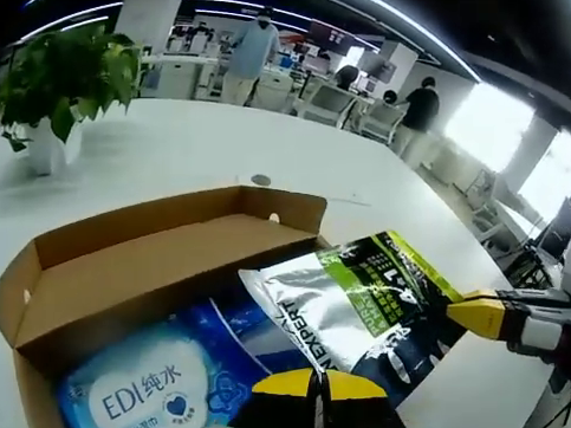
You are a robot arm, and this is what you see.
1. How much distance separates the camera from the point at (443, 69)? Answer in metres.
3.932 m.
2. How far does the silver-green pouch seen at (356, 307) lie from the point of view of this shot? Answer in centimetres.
14.2 cm.
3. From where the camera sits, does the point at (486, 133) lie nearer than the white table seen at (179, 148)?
No.
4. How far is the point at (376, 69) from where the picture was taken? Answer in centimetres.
289.5 cm.
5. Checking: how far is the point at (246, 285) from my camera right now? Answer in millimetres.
135 mm.
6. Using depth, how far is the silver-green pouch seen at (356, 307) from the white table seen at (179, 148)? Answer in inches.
20.1 in.
